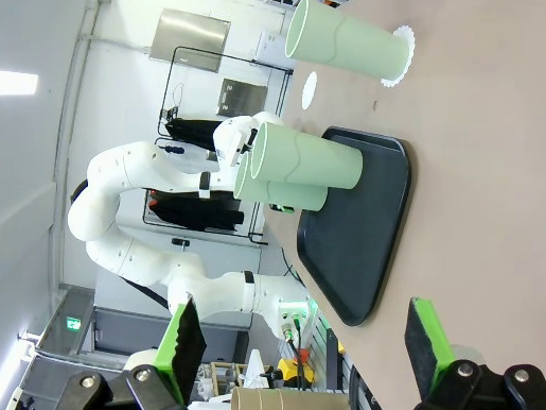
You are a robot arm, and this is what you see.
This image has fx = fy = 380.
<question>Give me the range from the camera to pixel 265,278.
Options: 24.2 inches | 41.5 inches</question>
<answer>41.5 inches</answer>
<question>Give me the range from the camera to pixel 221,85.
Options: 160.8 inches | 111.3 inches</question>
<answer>160.8 inches</answer>
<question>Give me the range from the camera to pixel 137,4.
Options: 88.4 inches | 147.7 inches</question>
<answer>147.7 inches</answer>
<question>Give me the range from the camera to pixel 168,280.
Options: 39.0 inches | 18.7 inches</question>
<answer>39.0 inches</answer>
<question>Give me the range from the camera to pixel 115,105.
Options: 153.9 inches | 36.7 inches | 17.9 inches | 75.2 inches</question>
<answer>153.9 inches</answer>
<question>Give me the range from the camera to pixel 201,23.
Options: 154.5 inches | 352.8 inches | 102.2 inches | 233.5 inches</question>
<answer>154.5 inches</answer>
